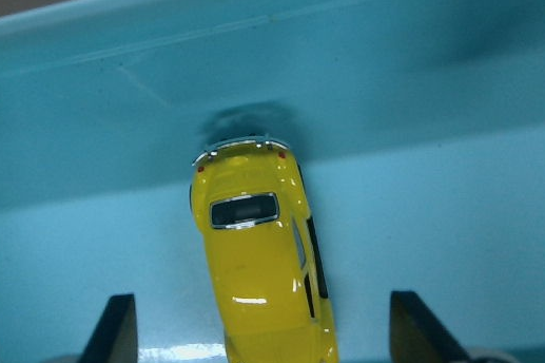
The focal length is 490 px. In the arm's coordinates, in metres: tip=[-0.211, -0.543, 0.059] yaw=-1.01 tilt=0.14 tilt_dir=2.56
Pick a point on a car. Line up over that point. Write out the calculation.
Car: at (249, 206)
Spot straight below the gripper: (264, 275)
Error right in the image ~ -0.006 m
Error up in the image ~ 0.026 m
Image right, in the arm's axes = (cos(yaw), sin(yaw)) = (cos(-1.01), sin(-1.01)) = (0.532, -0.847)
Image up, in the arm's axes = (-sin(yaw), cos(yaw)) = (0.847, 0.532)
Move = error right * image right + error up * image up = -0.006 * (0.532, -0.847) + 0.026 * (0.847, 0.532) = (0.019, 0.019) m
Target = tip + move = (-0.211, -0.543) + (0.019, 0.019) = (-0.192, -0.524) m
Distance to move = sqrt(0.019**2 + 0.019**2) = 0.027 m
Already lined up (within 0.02 m)? 0.027 >= 0.02, so no
